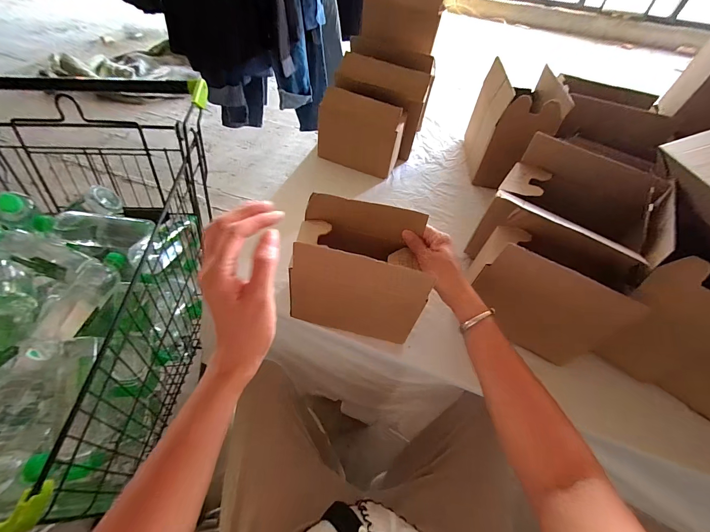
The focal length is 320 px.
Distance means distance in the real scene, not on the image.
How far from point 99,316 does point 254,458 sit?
38.1 centimetres

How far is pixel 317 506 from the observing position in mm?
587

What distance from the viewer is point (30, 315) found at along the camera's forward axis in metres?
0.56

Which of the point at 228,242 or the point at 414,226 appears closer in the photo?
the point at 228,242

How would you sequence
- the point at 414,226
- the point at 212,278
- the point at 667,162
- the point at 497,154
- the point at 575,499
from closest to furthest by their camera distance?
the point at 212,278 → the point at 575,499 → the point at 414,226 → the point at 667,162 → the point at 497,154

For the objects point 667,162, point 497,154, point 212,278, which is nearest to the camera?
point 212,278

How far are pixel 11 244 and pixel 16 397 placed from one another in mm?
300

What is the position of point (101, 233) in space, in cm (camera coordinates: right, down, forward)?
(-54.0, -6.9, 67.4)

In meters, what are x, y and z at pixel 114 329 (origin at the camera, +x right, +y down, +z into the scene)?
(-0.362, 0.096, 0.476)

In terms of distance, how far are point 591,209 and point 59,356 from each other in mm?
930

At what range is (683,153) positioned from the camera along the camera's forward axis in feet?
1.71

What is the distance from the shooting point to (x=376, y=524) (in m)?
0.41

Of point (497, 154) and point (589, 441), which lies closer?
point (589, 441)

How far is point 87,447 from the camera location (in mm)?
456

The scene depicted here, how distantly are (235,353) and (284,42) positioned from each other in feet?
4.85

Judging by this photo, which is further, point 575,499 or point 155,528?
point 575,499

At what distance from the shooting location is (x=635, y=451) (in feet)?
1.75

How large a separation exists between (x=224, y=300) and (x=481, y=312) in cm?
32.5

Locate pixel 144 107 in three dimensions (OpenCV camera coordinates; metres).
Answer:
(-1.504, -1.132, 2.255)

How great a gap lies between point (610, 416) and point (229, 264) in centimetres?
66.4

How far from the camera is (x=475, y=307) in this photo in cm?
43.1

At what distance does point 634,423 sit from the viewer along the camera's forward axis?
0.53 m

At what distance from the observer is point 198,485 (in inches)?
11.19
